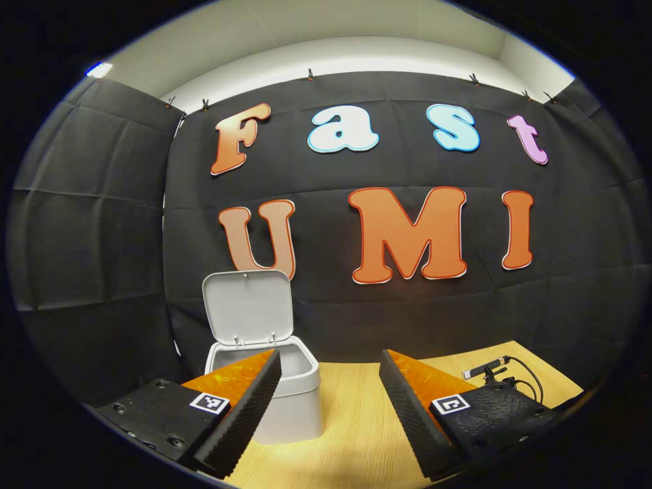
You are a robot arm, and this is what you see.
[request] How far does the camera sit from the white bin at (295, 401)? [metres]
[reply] 0.341 metres.
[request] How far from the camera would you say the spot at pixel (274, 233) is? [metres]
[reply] 0.732 metres.
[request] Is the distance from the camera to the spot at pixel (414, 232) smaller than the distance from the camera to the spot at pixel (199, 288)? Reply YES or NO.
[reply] YES.
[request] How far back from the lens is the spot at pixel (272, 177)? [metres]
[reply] 0.764 metres.
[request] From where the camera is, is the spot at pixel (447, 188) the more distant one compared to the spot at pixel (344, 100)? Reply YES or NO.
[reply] NO.
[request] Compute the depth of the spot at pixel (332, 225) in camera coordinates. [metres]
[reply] 0.706 metres.
